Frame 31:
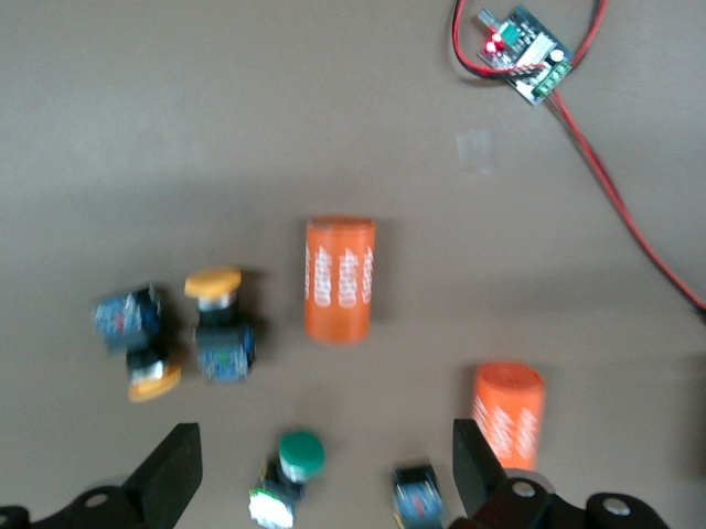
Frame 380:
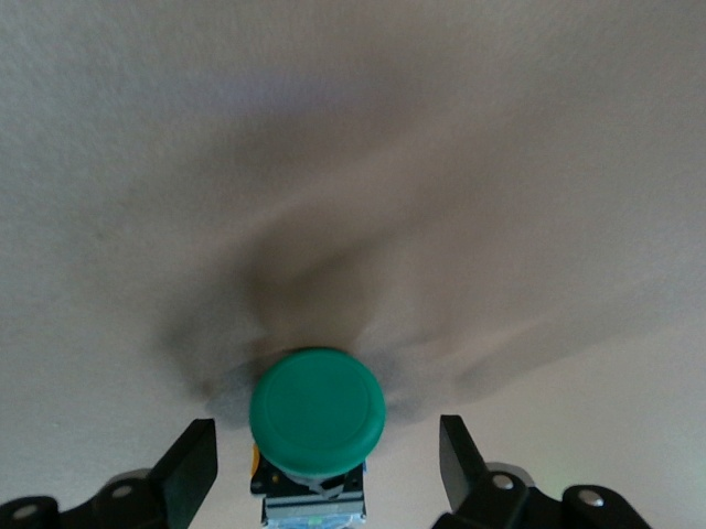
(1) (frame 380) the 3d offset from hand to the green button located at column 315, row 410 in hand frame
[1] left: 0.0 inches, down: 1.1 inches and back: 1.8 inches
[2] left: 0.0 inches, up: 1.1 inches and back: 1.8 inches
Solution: 2
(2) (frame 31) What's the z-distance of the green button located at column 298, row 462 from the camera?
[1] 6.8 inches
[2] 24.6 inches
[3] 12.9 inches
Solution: 3
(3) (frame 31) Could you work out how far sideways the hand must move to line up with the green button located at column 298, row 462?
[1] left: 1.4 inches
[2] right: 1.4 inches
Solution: 1
